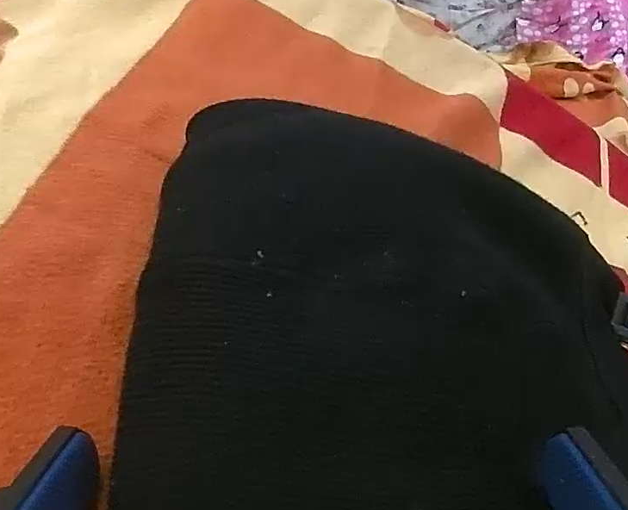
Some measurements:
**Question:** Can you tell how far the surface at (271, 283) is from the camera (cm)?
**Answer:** Roughly 12.0 cm from the viewpoint.

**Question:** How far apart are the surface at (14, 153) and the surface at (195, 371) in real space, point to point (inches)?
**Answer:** 4.6 in

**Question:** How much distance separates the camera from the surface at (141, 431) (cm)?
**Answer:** Looks like 10.1 cm.

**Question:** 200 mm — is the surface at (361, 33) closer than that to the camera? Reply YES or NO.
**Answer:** NO.

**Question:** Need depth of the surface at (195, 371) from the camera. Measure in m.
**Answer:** Estimated at 0.107 m.

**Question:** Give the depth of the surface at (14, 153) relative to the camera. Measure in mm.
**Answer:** I'd estimate 164 mm.

